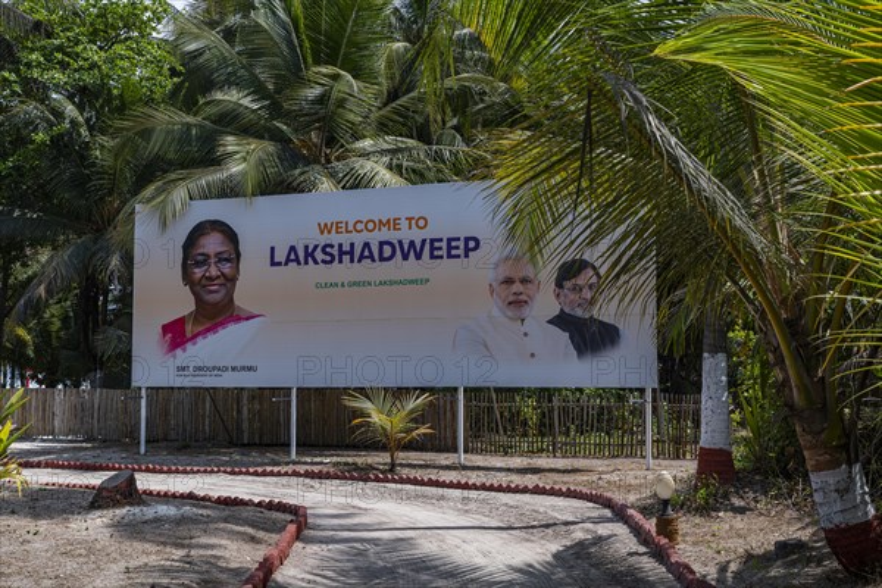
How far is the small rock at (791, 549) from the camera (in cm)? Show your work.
Edges: (773, 551), (808, 544)
Actual size ≈ 30.1 cm
Size in the image = √((808 − 773)² + (551 − 544)²) = 36 px
Focal length ≈ 1080 px
Distance from the camera = focal length × actual size ÷ size in the image = 1080 × 30.1 ÷ 36 = 903.0 cm
